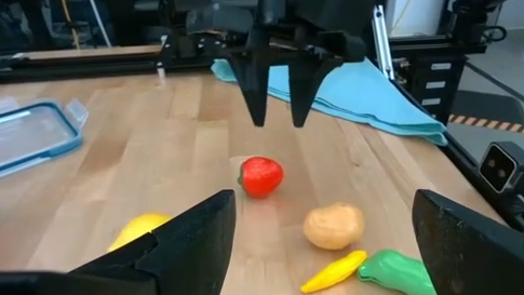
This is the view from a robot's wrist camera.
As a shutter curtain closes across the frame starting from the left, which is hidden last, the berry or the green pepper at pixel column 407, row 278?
the green pepper
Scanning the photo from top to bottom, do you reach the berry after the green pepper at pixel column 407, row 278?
no
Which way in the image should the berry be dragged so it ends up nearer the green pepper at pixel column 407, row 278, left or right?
right
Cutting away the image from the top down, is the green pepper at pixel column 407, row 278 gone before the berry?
no
